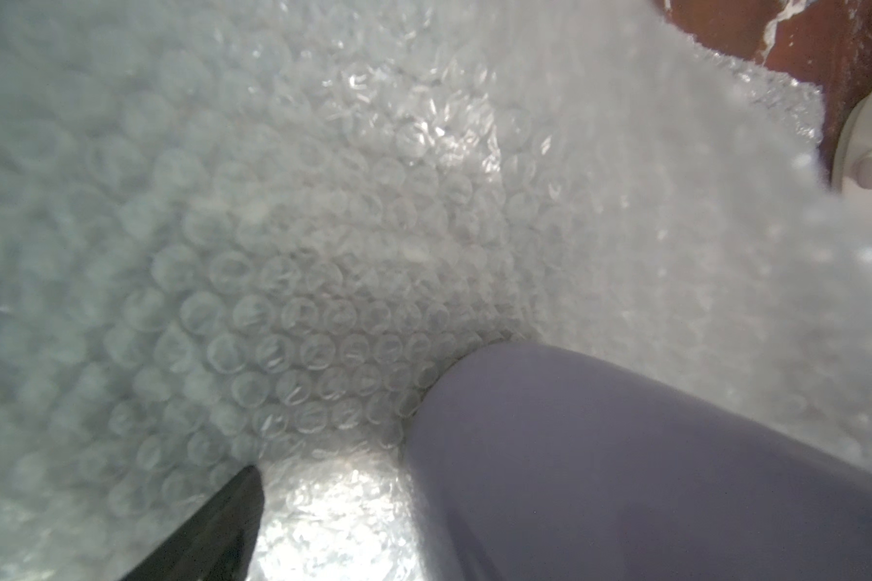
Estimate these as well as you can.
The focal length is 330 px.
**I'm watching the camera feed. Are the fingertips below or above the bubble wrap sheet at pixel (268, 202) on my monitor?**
Below

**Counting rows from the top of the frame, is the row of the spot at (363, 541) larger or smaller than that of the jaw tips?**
Larger

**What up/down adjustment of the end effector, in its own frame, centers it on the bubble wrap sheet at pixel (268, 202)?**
Up 6.8 cm

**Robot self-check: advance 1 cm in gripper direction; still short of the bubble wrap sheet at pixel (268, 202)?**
Yes

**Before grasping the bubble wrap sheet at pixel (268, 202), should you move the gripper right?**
No

